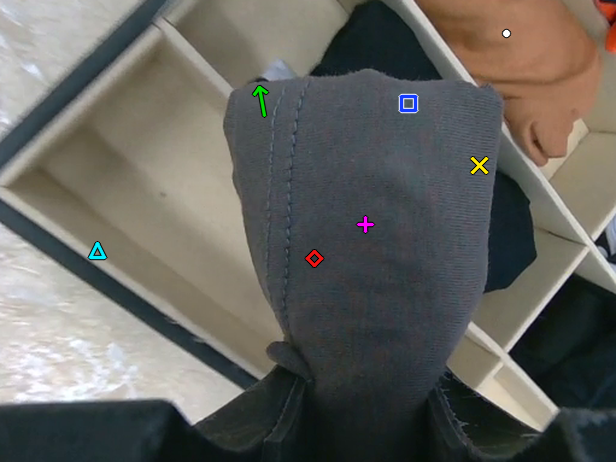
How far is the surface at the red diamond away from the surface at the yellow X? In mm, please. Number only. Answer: 37
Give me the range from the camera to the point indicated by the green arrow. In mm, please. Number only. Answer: 112
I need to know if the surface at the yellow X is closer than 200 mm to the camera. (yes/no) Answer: Yes
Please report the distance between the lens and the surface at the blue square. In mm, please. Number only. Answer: 99
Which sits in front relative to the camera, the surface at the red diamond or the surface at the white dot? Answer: surface at the red diamond
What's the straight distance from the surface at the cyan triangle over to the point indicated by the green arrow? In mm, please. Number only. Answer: 71
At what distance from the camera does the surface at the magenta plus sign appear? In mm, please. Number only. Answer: 99
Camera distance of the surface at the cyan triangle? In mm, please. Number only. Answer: 152
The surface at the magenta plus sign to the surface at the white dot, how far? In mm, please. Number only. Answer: 106
